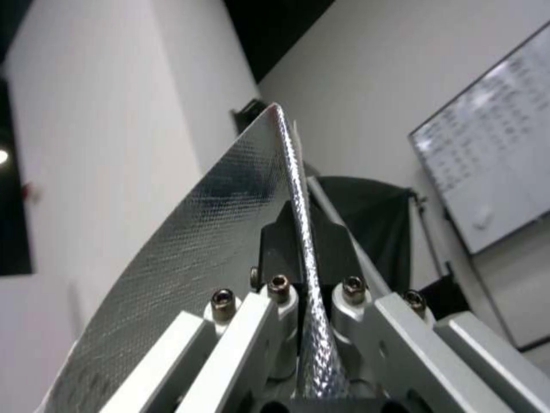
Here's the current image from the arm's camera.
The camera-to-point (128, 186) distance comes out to 1.23 meters.
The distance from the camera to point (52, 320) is 1.19 meters.
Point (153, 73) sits 1.21 meters from the camera.
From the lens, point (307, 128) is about 2.85 meters away.
